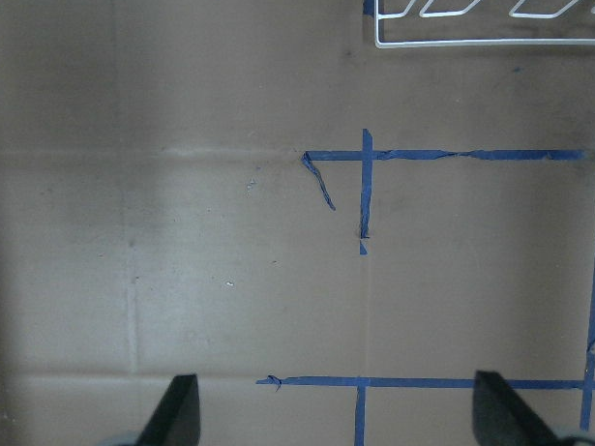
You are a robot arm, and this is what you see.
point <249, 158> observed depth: 457mm
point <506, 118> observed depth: 440mm
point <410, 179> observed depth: 452mm
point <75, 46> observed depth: 450mm
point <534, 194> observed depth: 449mm
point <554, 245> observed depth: 455mm
